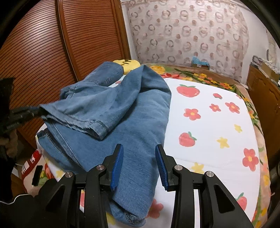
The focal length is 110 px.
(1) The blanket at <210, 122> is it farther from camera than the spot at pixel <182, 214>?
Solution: Yes.
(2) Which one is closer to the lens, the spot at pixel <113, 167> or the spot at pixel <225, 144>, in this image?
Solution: The spot at pixel <113, 167>.
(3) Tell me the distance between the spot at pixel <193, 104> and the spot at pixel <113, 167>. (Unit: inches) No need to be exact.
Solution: About 11 inches.
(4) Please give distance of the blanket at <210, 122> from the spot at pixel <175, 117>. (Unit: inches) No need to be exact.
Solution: About 3 inches.
